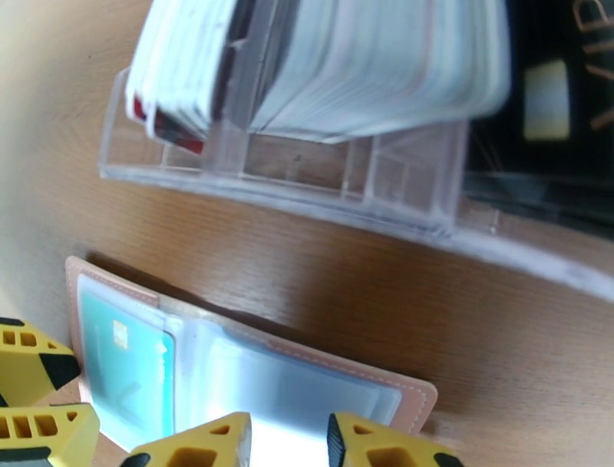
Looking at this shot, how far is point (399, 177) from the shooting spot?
0.285 feet

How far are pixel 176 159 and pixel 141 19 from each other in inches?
2.98

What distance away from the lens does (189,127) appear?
0.051 m

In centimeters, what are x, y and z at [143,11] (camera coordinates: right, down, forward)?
(-7.1, -10.9, 9.6)

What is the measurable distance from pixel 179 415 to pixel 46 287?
0.352 ft

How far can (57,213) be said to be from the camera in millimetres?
125

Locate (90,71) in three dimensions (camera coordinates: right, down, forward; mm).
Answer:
(-101, -88, 108)

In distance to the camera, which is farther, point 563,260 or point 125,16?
point 125,16

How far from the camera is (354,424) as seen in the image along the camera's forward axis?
0.254 ft

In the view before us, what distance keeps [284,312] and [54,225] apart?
0.421 feet

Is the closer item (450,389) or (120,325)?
(450,389)

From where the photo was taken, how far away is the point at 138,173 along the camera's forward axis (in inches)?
4.27

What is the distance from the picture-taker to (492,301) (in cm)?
8.6

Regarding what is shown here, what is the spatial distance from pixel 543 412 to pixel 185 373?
0.145 meters

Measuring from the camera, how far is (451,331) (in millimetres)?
91

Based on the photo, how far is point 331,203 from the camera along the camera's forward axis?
0.094 meters

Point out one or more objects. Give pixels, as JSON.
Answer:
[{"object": "clear rack", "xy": [307, 192]}, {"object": "credit cards", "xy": [368, 61]}]
